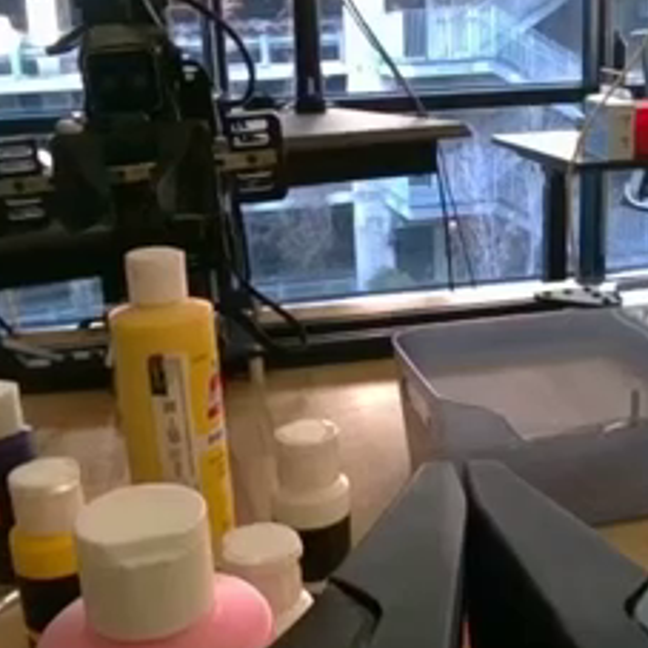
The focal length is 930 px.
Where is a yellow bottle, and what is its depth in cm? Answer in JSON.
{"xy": [161, 326], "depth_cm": 42.7}
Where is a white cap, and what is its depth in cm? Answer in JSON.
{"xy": [144, 523], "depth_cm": 18.6}
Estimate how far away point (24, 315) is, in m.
1.044
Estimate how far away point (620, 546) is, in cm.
48.4
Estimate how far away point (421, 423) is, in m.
0.526
